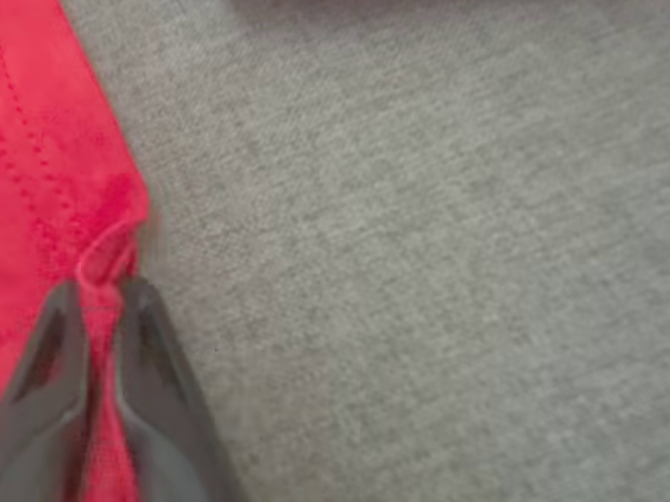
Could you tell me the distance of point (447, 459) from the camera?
8.9cm

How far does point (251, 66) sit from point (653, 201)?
2.39 inches

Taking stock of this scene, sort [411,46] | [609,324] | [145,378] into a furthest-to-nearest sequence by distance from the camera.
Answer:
[411,46], [609,324], [145,378]

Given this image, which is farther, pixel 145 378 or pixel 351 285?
pixel 351 285

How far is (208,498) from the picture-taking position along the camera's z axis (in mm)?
65

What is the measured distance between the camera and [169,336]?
8.6 cm

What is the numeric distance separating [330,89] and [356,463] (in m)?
0.058

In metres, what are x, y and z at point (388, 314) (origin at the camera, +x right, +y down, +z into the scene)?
(0.007, 0.008, 0.097)

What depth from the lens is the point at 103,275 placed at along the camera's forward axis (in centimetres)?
9.6

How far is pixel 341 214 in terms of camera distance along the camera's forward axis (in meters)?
0.104

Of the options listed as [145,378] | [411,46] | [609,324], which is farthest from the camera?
[411,46]

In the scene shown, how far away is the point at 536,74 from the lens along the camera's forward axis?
4.61 inches

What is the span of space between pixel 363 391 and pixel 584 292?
1.23 inches

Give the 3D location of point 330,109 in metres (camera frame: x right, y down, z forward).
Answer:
(-0.001, -0.022, 0.113)

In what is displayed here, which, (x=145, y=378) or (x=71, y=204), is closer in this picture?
(x=145, y=378)

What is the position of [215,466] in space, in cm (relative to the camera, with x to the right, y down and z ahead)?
(-1.2, 2.2, 7.0)

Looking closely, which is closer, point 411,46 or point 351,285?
point 351,285

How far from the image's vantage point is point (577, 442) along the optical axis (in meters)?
0.092

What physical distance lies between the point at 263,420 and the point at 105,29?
7.7 centimetres

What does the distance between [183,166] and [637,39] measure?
2.78 inches

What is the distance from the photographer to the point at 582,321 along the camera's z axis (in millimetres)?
99

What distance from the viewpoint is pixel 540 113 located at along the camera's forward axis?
4.48 inches
